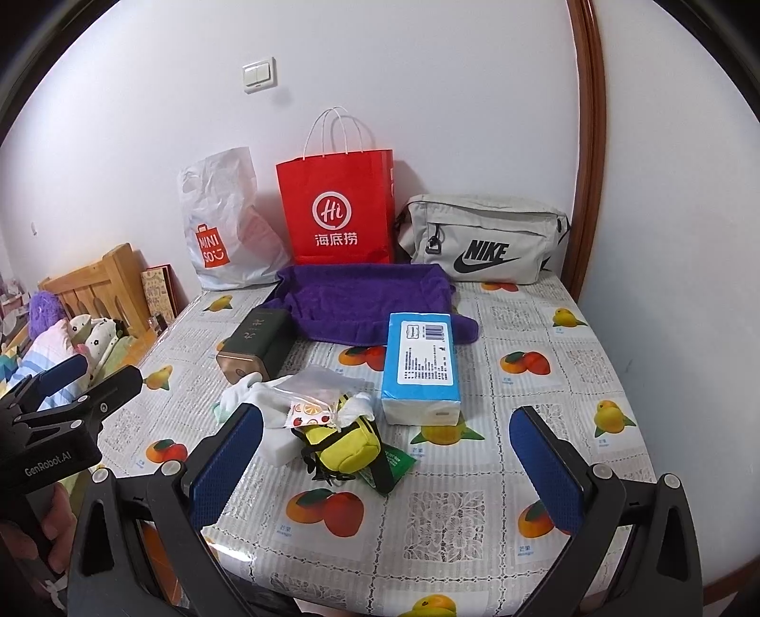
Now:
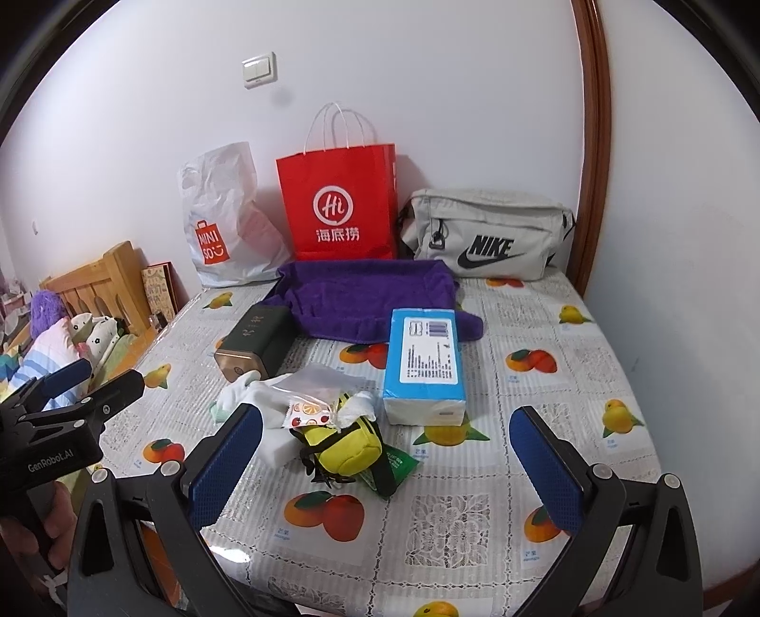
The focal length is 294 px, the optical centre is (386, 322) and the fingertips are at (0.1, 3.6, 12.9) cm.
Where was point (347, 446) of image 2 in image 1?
[347, 445]
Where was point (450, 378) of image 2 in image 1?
[445, 379]
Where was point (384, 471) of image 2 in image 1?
[383, 468]
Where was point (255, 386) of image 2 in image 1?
[257, 388]
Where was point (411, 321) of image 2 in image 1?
[408, 325]
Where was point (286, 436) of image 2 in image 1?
[287, 436]
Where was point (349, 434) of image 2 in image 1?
[349, 434]
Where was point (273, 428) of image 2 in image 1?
[275, 428]
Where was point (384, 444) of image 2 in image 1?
[383, 443]
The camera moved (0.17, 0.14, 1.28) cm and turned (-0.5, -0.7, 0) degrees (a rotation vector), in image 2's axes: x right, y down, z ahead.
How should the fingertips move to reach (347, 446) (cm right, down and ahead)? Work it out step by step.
Same point in image 1: (347, 445)
Lens distortion: small
Without the rotation = (347, 445) rotated by (0.5, 0.7, 0) degrees = (351, 442)
Parallax in x = 351 - 347 = 4 px, too small to triangulate
Estimated depth ≈ 25.8 cm
Right of the camera ≈ -3.6 cm
Down from the camera ≈ 11.7 cm
Offset = (right, down, depth) - fingertips = (-3.6, 11.7, 25.8) - (0.1, 3.6, 12.9) = (-3.7, 8.1, 12.9) cm
Between the fingers? no
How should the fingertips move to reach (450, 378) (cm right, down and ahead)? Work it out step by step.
Same point in image 1: (445, 379)
Lens distortion: small
Without the rotation = (445, 379) rotated by (0.5, 0.7, 0) degrees = (449, 376)
Parallax in y = 376 - 378 = -2 px, too small to triangulate
Estimated depth ≈ 31.1 cm
Right of the camera ≈ 7.0 cm
Down from the camera ≈ 6.1 cm
Offset = (right, down, depth) - fingertips = (7.0, 6.1, 31.1) - (0.1, 3.6, 12.9) = (6.9, 2.5, 18.2) cm
Between the fingers? no
